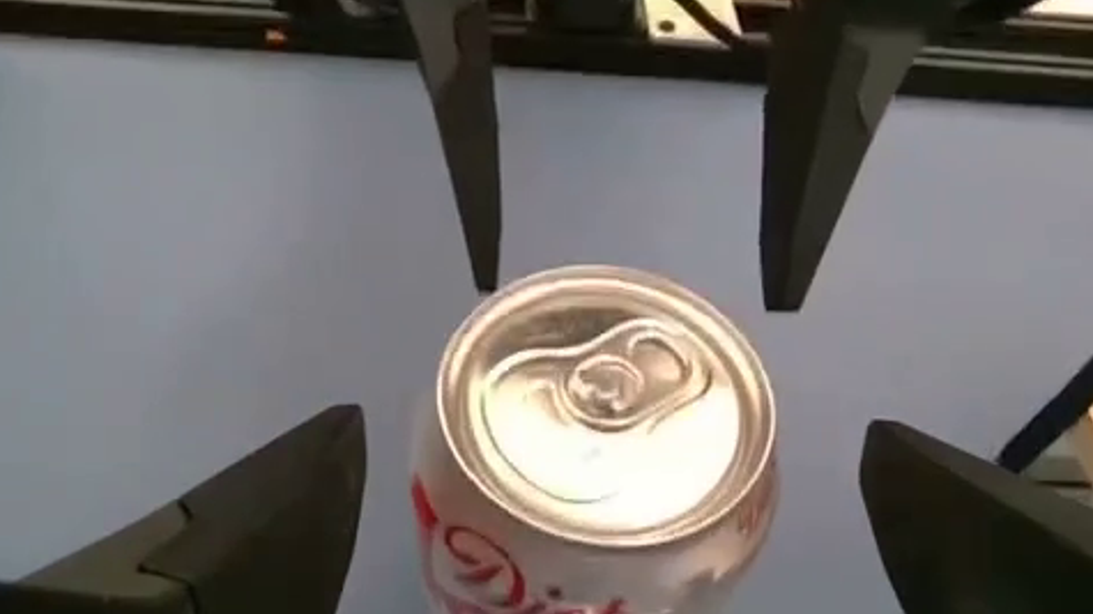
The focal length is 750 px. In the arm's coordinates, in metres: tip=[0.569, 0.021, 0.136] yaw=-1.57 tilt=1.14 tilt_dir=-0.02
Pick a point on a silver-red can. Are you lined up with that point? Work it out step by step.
Silver-red can: pixel (594, 465)
Spot straight below the gripper: (618, 480)
Error right in the picture ≈ -0.003 m
Error up in the picture ≈ 0.003 m
Picture right, in the arm's axes = (cos(yaw), sin(yaw)) = (cos(-1.57), sin(-1.57)) = (0.001, -1.000)
Picture up, in the arm's axes = (-sin(yaw), cos(yaw)) = (1.000, 0.001)
Move = error right · picture right + error up · picture up = -0.003 · (0.001, -1.000) + 0.003 · (1.000, 0.001) = (0.003, 0.003) m
New position = tip + move = (0.569, 0.021) + (0.003, 0.003) = (0.572, 0.024) m
Length of the move = √(0.003² + 0.003²) = 0.004 m
Lined up (within 0.02 m)? 0.004 < 0.02, so yes
